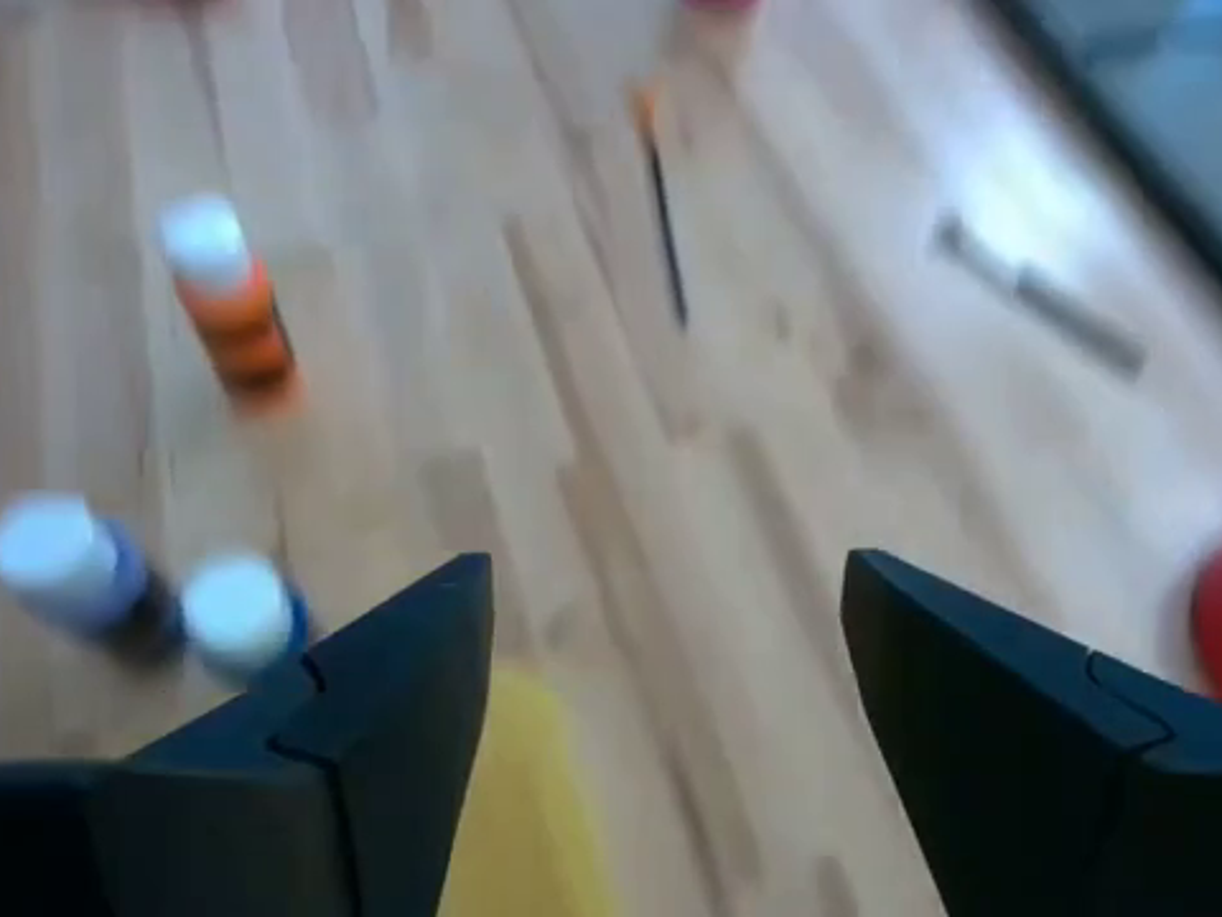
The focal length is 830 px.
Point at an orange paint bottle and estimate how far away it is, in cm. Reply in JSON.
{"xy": [220, 276], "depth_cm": 30.0}
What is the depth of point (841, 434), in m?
0.408
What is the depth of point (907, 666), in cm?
9.1
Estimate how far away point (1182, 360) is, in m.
0.460
